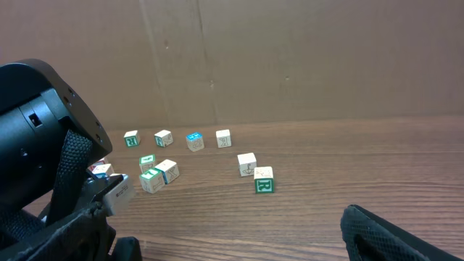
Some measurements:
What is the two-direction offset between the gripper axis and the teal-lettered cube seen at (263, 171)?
Right: 53 millimetres, down: 149 millimetres.

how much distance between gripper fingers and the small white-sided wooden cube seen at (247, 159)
~326 millimetres.

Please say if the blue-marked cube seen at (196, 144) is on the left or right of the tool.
Left.

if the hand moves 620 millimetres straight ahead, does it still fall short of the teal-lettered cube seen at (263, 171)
No.

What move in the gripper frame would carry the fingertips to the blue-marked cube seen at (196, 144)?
Left: 79 millimetres, down: 182 millimetres, forward: 400 millimetres.

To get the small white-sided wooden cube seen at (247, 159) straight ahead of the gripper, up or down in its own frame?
Down.

